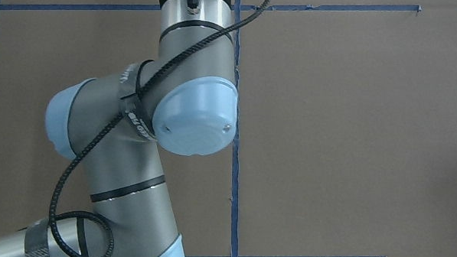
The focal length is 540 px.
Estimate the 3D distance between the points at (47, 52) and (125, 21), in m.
0.133
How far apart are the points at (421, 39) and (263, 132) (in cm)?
30.6
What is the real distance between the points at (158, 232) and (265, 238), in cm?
29.0
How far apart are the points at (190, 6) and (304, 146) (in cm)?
37.2
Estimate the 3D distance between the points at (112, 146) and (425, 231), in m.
0.491
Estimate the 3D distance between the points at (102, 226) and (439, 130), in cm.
54.0
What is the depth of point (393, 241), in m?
0.767
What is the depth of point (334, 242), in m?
0.766
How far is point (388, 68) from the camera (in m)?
0.862
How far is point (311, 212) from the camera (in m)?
0.783
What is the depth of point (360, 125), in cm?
82.7
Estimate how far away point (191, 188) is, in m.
0.791
